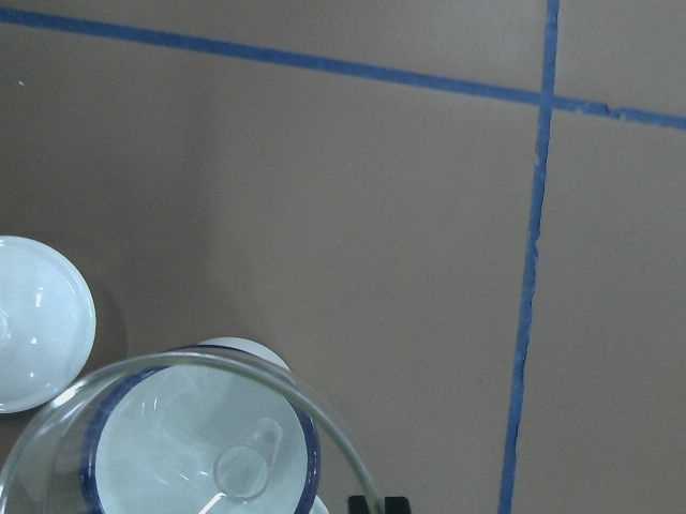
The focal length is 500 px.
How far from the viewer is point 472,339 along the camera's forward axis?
347mm

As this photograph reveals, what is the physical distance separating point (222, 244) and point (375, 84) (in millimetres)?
153

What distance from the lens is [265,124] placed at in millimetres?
338

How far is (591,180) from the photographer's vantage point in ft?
1.185

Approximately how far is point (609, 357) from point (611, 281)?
0.179ft

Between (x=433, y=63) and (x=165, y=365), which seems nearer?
(x=165, y=365)

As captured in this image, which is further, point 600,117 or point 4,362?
point 600,117

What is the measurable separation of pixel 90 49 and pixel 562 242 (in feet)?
1.144

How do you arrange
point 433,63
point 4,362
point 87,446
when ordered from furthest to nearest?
point 433,63, point 4,362, point 87,446

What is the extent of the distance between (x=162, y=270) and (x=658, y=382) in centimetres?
35.9

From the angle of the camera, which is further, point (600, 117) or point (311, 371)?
point (600, 117)

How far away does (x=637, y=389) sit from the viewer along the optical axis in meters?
0.358

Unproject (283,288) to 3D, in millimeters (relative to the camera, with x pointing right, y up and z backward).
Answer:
(-40, -19, -335)

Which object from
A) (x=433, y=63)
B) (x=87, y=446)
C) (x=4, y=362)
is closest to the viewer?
(x=87, y=446)

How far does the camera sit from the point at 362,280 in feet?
1.117

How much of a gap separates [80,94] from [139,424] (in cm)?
22.7

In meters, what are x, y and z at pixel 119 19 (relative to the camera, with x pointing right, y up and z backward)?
(-0.149, 0.160, -0.332)

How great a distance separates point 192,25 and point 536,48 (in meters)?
0.243

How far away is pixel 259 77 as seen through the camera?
0.339 metres

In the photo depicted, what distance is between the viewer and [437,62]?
0.352m

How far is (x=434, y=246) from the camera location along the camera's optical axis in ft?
1.138

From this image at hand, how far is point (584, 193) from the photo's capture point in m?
0.360

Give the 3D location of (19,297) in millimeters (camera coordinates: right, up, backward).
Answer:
(-201, -23, -308)
